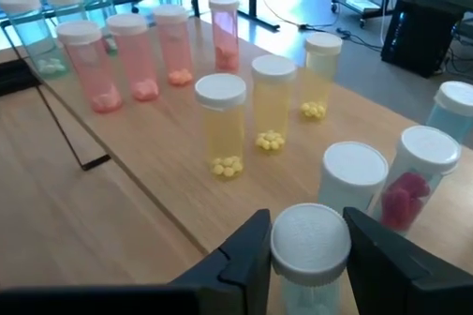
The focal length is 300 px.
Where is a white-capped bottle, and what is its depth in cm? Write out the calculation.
Pixel: (309, 252)
Opposite edges: (274, 270), (344, 270)
Size in pixels = 344 - 274 = 70 px
True size ~ 2.1 cm
Depth = focal length * true size / size in pixels = 300 * 2.1 / 70 = 9.0 cm
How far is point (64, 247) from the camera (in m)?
0.309
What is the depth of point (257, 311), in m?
0.075
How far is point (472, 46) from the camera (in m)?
2.672
